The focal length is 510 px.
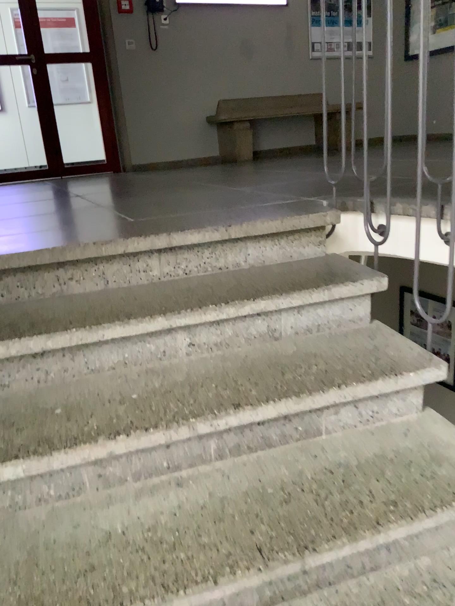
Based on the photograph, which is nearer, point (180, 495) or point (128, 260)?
point (180, 495)

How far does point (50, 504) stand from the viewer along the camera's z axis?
46.3 inches

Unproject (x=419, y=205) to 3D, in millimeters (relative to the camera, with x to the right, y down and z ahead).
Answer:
(561, -263, 1471)

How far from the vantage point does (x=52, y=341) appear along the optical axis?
1.35 meters

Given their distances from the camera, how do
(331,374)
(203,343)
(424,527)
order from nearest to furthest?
(424,527)
(331,374)
(203,343)

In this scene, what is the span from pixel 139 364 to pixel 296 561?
26.7 inches

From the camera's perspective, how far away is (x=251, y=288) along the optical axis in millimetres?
1618

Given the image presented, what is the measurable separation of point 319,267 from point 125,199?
135 centimetres

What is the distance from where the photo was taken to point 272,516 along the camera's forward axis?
110cm

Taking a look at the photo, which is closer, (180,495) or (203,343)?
(180,495)

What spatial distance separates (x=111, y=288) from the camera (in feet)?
5.40

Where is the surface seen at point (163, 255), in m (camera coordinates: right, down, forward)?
(-0.21, -0.14, 1.70)

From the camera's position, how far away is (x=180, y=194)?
260cm

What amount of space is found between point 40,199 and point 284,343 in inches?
82.6

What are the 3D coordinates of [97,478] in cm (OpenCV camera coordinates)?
(-30, 43, 119)

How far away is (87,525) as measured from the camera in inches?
43.5

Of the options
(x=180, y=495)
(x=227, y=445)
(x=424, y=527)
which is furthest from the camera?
(x=227, y=445)

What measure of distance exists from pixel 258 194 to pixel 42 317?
124 centimetres

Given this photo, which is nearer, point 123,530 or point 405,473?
point 123,530

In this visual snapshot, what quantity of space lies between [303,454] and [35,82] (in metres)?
4.45

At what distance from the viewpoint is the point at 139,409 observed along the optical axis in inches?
48.9

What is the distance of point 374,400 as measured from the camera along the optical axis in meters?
1.36

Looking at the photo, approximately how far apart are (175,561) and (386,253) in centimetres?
127
